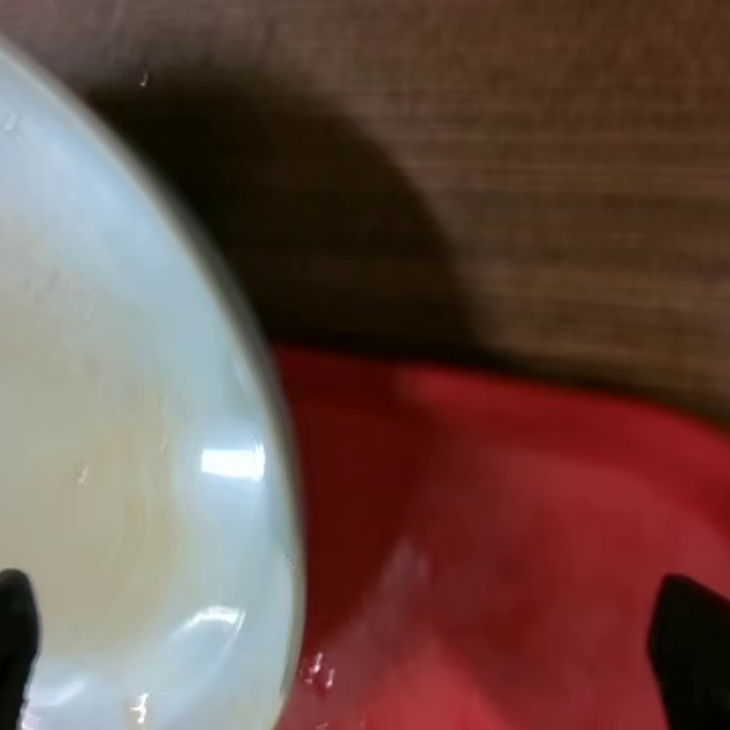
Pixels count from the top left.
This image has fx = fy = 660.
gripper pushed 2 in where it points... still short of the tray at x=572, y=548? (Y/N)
N
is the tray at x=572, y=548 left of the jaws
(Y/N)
N
